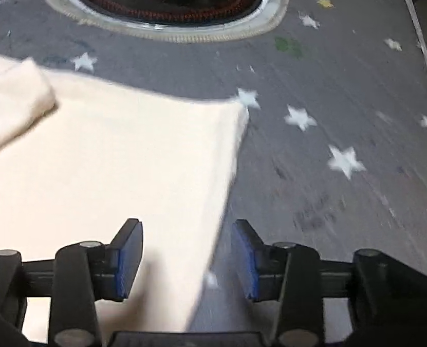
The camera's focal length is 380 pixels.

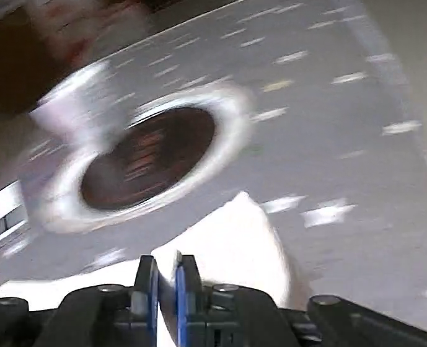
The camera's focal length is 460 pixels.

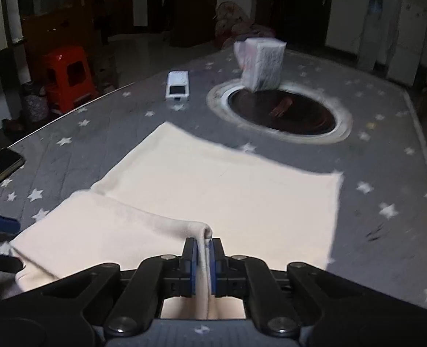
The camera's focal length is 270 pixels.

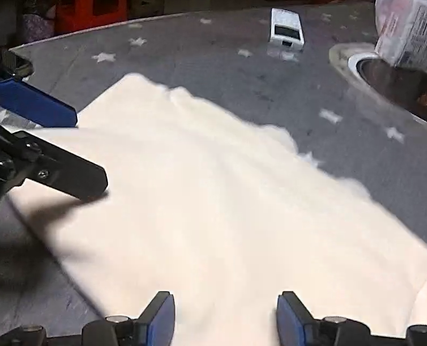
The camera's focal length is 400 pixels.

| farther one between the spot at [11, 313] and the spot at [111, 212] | The spot at [111, 212] |
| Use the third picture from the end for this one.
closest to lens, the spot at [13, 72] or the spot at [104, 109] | The spot at [104, 109] |
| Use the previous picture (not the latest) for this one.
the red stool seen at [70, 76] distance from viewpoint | 1803 mm |
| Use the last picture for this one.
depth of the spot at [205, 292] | 167 mm |
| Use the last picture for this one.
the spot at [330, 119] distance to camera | 359 mm |
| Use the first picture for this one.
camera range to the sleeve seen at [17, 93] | 248 mm |
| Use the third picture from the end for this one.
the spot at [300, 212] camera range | 403 mm |
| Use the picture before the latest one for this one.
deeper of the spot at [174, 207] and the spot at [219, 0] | The spot at [219, 0] |
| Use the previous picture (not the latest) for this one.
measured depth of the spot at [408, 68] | 3230 mm |
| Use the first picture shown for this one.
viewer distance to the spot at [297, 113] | 308 mm |
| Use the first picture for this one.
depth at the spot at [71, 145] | 244 mm |
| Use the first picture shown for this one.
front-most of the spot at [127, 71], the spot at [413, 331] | The spot at [413, 331] |
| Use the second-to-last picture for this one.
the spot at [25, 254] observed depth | 206 mm |
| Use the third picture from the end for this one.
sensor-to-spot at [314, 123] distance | 506 mm |
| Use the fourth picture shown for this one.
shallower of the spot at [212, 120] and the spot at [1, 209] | The spot at [1, 209] |
